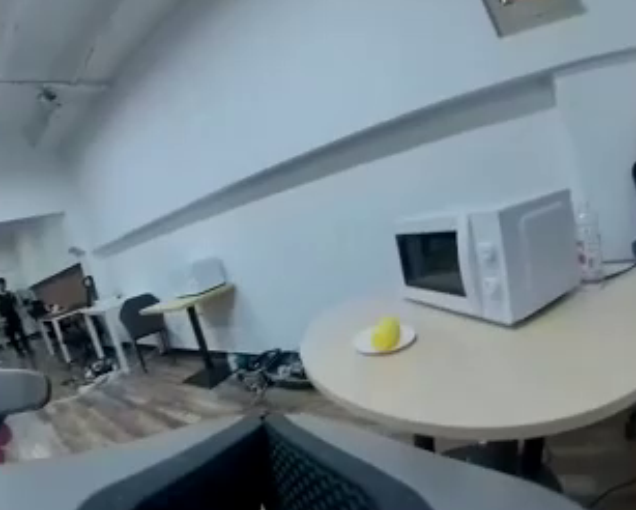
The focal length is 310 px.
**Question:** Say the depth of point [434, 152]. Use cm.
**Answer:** 165.9 cm

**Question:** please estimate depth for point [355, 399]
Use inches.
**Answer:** 21.0 in

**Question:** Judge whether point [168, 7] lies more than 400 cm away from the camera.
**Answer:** no

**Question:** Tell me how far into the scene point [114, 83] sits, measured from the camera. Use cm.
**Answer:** 264.3 cm

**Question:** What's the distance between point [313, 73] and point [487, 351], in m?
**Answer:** 1.716 m

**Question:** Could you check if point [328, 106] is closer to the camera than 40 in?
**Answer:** no

